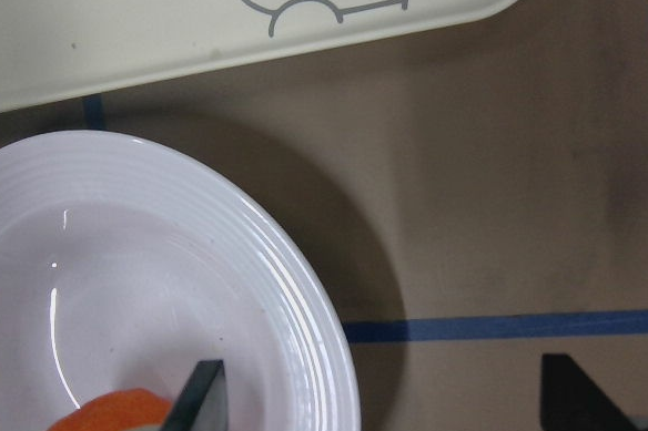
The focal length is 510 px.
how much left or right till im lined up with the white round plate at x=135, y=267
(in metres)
0.108 left
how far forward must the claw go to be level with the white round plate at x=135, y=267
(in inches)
3.2
